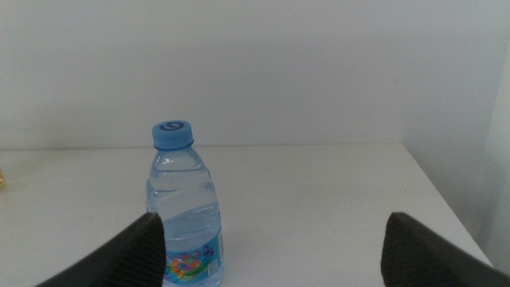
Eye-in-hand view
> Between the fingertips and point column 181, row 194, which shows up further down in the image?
In the image, the fingertips appear further down.
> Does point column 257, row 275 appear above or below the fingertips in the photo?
In the photo, point column 257, row 275 is below the fingertips.
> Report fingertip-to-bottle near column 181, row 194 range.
198 millimeters in a straight line.
